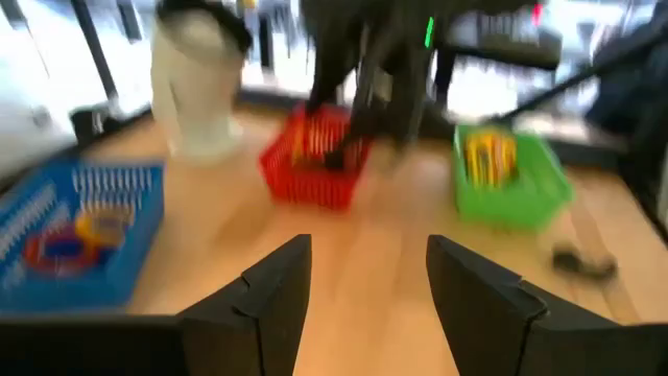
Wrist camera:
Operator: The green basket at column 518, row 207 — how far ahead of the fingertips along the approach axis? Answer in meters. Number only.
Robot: 0.234
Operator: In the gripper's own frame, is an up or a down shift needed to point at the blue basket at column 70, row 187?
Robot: down
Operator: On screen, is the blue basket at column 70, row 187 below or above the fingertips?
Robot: above
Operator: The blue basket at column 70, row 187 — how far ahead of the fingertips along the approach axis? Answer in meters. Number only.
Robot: 0.223
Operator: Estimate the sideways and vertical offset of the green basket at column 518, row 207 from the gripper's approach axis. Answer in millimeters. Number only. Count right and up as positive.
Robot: 181, -82
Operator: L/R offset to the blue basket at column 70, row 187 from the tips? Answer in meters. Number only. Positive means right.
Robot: -0.282
